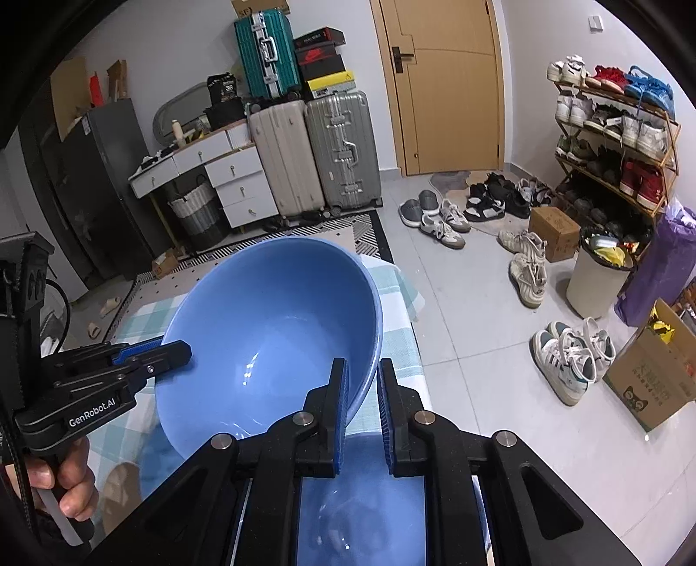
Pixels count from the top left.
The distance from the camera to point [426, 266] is 128 cm.
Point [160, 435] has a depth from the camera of 30 cm.
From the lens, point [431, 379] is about 87 cm away.
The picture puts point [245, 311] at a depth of 22 cm.
